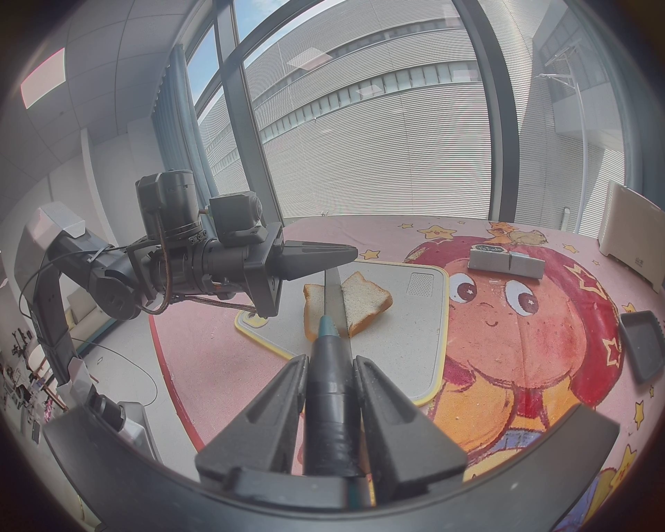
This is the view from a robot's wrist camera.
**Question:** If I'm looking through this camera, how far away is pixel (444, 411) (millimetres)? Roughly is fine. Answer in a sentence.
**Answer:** From the lens, pixel (444, 411) is about 95 mm away.

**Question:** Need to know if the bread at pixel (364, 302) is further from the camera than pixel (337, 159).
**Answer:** nope

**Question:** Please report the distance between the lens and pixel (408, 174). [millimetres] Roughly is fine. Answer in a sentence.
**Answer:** Pixel (408, 174) lies at roughly 787 mm from the camera.

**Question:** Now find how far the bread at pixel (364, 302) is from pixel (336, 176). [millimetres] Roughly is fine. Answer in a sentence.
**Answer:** Taking depth into account, pixel (336, 176) and the bread at pixel (364, 302) are 999 mm apart.

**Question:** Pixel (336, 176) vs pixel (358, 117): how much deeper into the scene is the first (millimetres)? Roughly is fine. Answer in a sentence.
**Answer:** Taking pixel (358, 117) as the reference, pixel (336, 176) is farther away by 262 mm.

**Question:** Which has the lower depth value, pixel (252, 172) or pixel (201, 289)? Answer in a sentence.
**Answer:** When pixel (252, 172) and pixel (201, 289) are compared by distance to the camera, the closer is pixel (201, 289).

